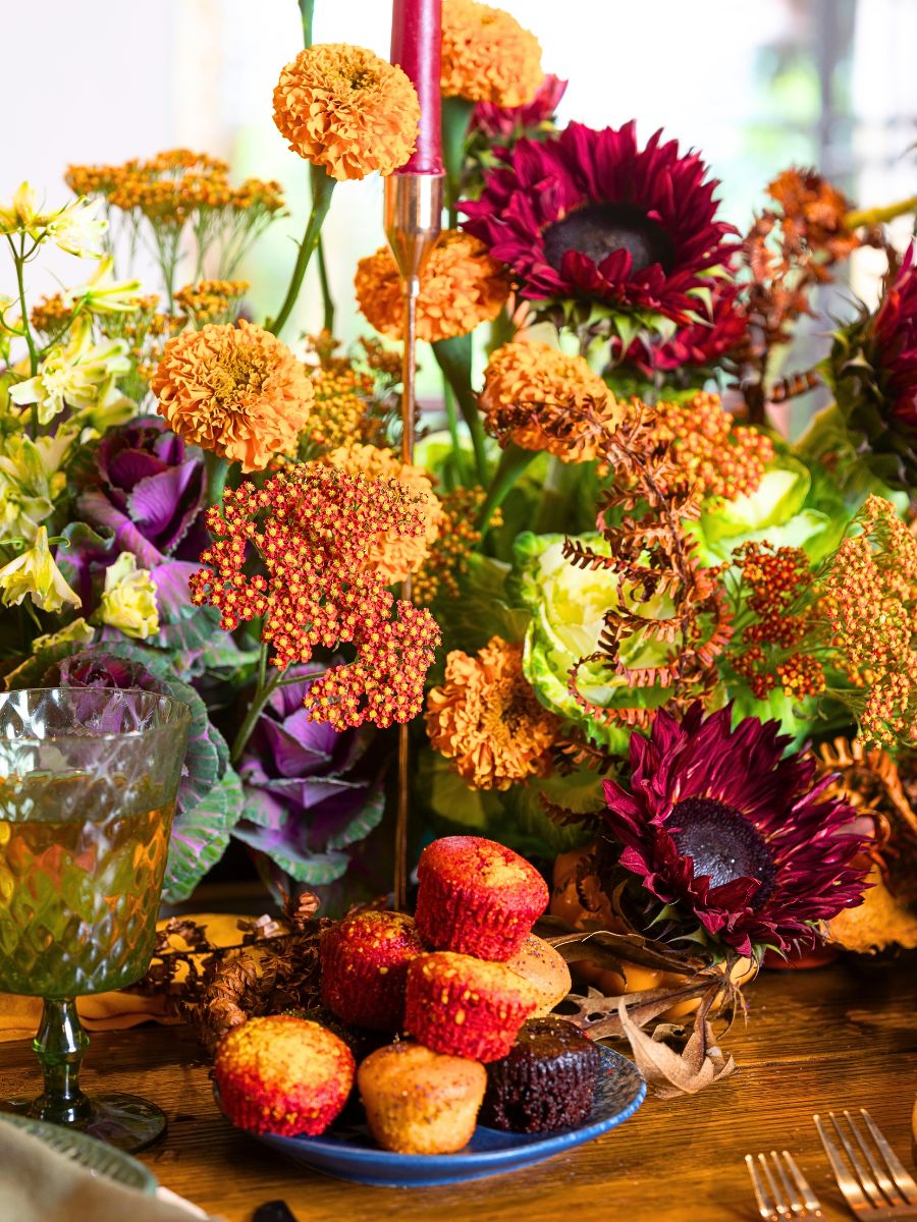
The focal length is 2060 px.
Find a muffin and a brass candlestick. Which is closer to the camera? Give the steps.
Muffin: pixel (282, 1075), depth: about 74.4 cm
Brass candlestick: pixel (410, 265), depth: about 92.8 cm
Compare the depths: 74.4 < 92.8
Closer to the camera: muffin
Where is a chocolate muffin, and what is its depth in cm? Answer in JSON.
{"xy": [542, 1079], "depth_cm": 76.2}
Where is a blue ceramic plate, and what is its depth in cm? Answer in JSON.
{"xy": [481, 1147], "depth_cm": 75.4}
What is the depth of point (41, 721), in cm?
83.4
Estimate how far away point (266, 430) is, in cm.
84.9
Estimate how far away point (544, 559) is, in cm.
95.8
